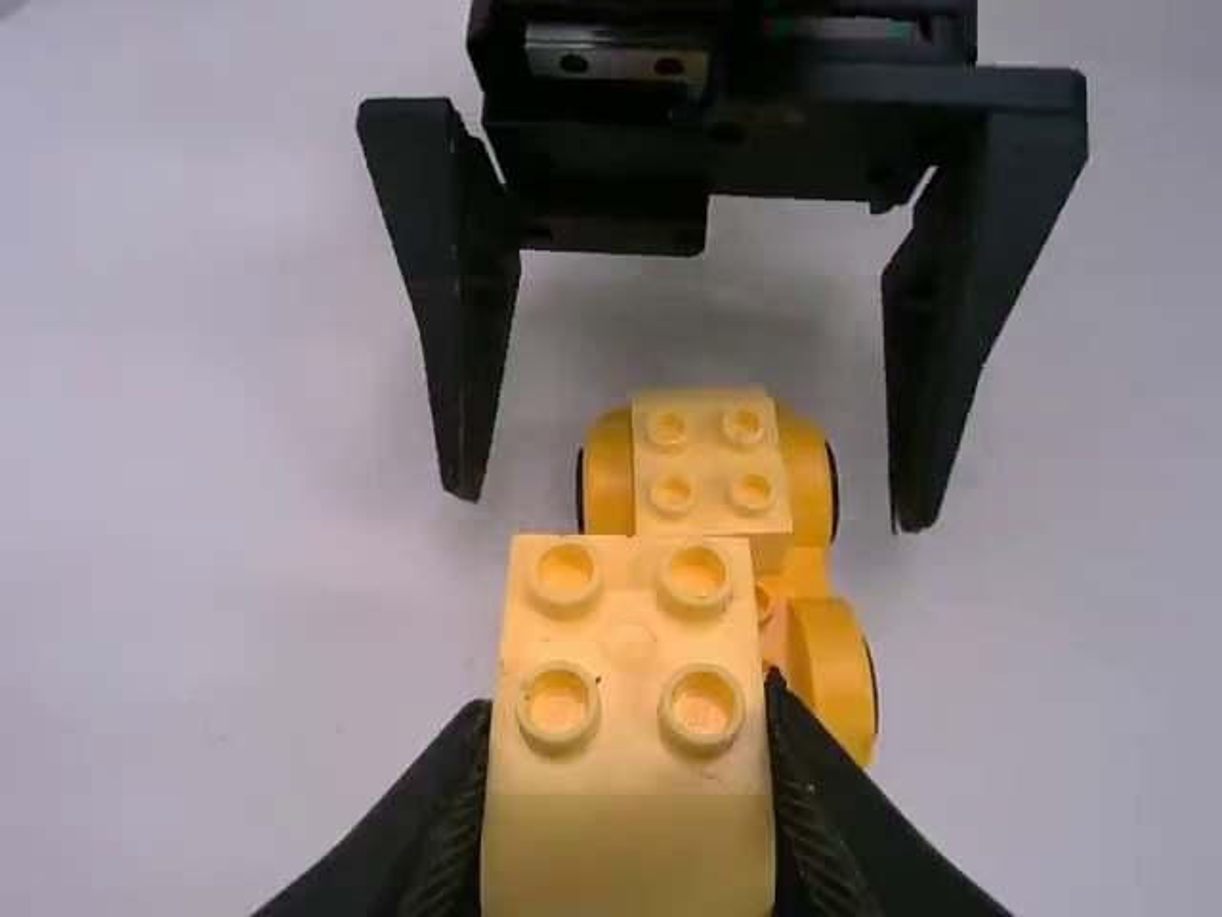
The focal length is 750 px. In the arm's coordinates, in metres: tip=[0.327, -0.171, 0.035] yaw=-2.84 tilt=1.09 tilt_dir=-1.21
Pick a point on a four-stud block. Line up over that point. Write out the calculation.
Four-stud block: at (629, 705)
Going straight down, the gripper lands at: (631, 736)
Gap right in the picture: about 0.001 m
Gap up in the picture: about 0.000 m
Picture right, in the arm's axes = (cos(yaw), sin(yaw)) = (cos(-2.84), sin(-2.84)) = (-0.955, -0.297)
Picture up, in the arm's axes = (-sin(yaw), cos(yaw)) = (0.297, -0.955)
Move = gap right * picture right + gap up * picture up = 0.001 * (-0.955, -0.297) + 0.000 * (0.297, -0.955) = (-0.001, 0.000) m
Target = tip + move = (0.327, -0.171) + (-0.001, 0.000) = (0.326, -0.171) m
Distance to move = sqrt((-0.001)^2 + 0.000^2) = 0.001 m
Lined up before moving (within 0.02 m)? 0.001 < 0.02, so yes
